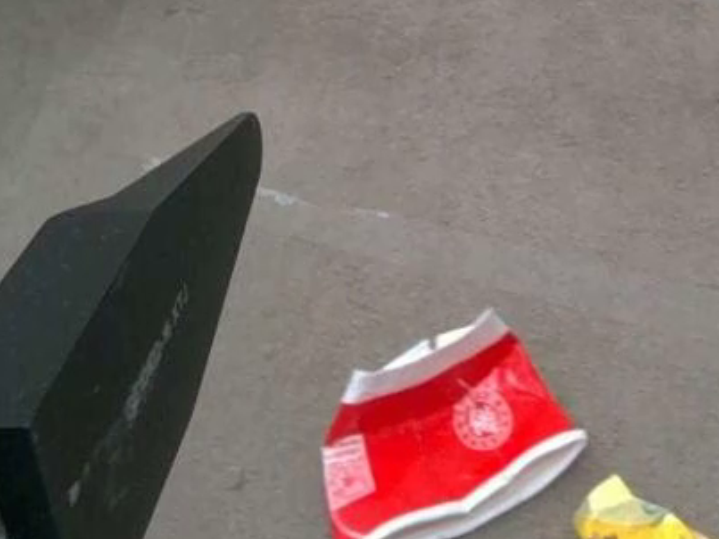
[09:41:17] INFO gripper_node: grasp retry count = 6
Question: How much farther away does the surface at (471,95) sit than the surface at (227,372)?
Answer: Approximately 0.195 metres.

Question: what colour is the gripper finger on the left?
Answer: black

Question: Depth to the red packet @ (446,439), please.
Answer: Approximately 0.585 metres.

Question: Of the surface at (577,306) and the surface at (373,134), which sits deeper in the scene?
Answer: The surface at (373,134).

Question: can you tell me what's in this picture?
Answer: a black gripper finger is over a plain grey-brown surface, with a crumpled red and white paper cup or wrapper and part of something yellow lying on it.

Question: Less than 0.3 metres between the lens and the surface at (600,484)? Answer yes or no.
Answer: No.

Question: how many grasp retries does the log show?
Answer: the log shows 6 grasp retries.

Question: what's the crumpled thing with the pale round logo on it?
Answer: a squashed paper cup or wrapper

